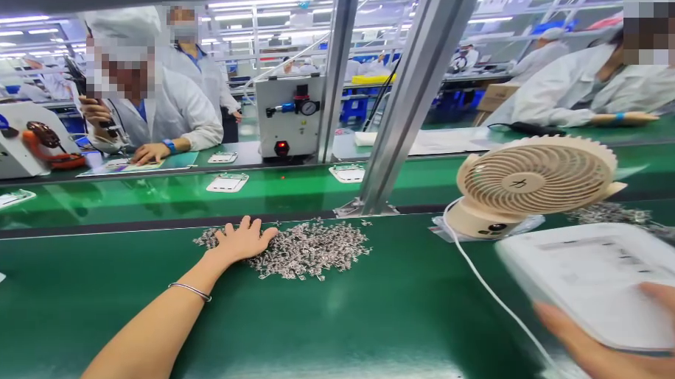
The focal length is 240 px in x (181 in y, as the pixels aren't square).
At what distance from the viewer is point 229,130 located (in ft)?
8.708

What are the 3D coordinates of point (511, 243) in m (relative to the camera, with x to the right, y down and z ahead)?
(0.167, 0.078, 0.300)

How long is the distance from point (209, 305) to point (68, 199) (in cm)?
96.5

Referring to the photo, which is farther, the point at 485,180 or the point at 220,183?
the point at 220,183

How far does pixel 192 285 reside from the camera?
0.224 m

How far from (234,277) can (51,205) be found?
941 mm

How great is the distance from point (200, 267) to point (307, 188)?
0.623 meters

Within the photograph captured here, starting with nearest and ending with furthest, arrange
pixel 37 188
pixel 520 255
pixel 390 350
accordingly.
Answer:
1. pixel 390 350
2. pixel 520 255
3. pixel 37 188

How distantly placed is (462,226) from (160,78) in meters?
1.034

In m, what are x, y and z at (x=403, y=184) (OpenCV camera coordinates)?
(0.191, -0.013, 0.883)

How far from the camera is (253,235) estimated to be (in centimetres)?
35.0

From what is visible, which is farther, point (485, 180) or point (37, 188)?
point (37, 188)

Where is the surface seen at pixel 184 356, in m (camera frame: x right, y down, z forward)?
(-0.160, 0.245, 0.189)

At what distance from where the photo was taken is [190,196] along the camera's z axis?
1081 millimetres

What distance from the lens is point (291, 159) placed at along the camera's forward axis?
794mm

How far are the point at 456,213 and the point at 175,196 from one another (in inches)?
44.70

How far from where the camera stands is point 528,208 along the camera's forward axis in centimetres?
43.7

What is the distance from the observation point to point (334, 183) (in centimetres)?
84.8

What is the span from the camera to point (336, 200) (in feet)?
2.948

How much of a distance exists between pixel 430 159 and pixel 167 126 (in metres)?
0.978

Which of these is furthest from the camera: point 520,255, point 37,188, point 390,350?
point 37,188

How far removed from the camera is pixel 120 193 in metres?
0.784

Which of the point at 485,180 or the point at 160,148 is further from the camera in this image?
the point at 160,148
